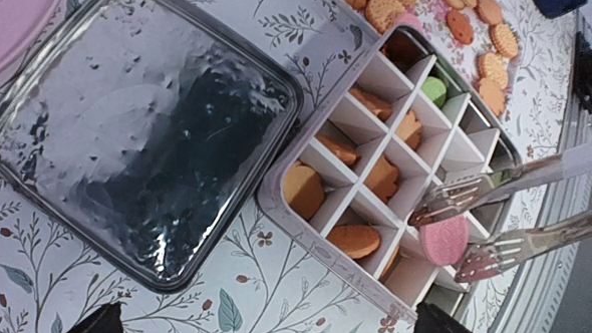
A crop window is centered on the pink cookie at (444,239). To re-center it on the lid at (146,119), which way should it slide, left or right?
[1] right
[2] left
2
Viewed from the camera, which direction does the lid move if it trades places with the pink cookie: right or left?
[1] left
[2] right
2
